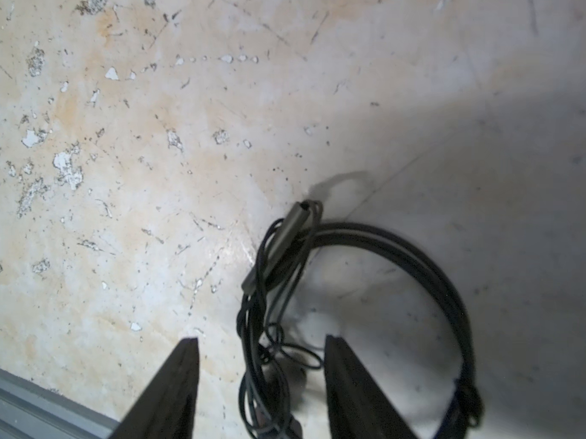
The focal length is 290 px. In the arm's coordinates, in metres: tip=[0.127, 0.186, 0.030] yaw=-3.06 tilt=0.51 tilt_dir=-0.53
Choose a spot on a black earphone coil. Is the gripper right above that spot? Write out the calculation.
Black earphone coil: pixel (278, 247)
Going straight down, the gripper lands at: (278, 315)
Error right in the image ≈ 0.001 m
Error up in the image ≈ 0.029 m
Image right, in the arm's axes = (cos(yaw), sin(yaw)) = (cos(-3.06), sin(-3.06)) = (-0.997, -0.082)
Image up, in the arm's axes = (-sin(yaw), cos(yaw)) = (0.082, -0.997)
Move = error right · image right + error up · image up = 0.001 · (-0.997, -0.082) + 0.029 · (0.082, -0.997) = (0.001, -0.029) m
New position = tip + move = (0.127, 0.186) + (0.001, -0.029) = (0.128, 0.157) m
Distance to move = √(0.001² + (-0.029)²) = 0.029 m
Lined up (within 0.02 m)? 0.029 ≥ 0.02, so no
